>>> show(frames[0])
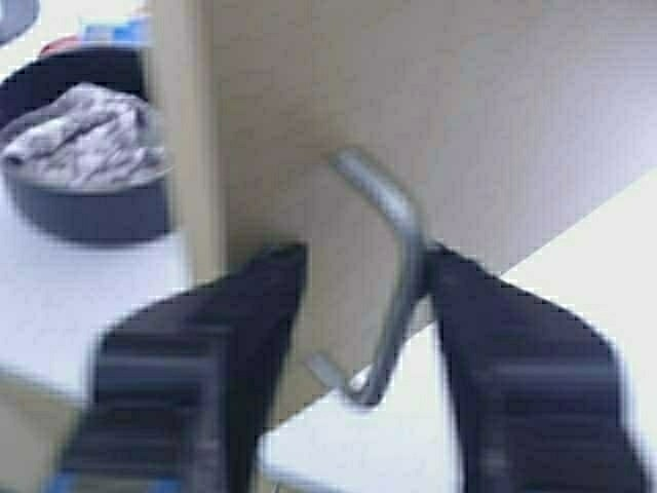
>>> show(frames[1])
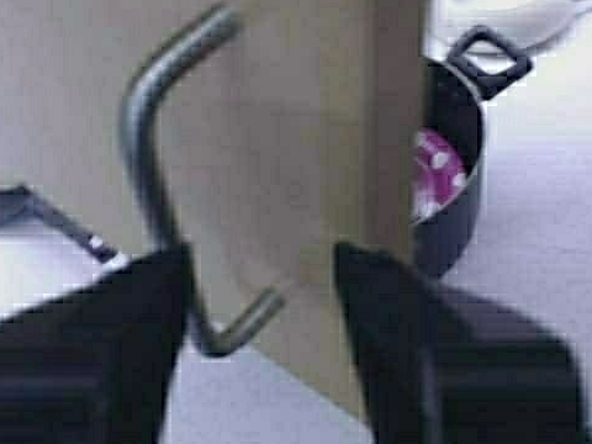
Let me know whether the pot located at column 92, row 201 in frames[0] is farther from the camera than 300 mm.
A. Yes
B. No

A

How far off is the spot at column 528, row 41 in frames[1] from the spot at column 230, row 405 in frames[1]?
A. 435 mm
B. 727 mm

A

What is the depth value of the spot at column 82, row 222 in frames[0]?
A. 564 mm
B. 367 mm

A

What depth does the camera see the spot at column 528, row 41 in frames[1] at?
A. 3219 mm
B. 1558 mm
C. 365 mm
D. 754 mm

D

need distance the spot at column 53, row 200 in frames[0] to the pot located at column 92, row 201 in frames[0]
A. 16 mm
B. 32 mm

B

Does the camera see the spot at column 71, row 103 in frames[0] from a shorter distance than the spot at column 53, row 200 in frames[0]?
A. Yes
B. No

B

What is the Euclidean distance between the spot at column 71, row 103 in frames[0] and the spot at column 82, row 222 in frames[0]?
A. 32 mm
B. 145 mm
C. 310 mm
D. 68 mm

B

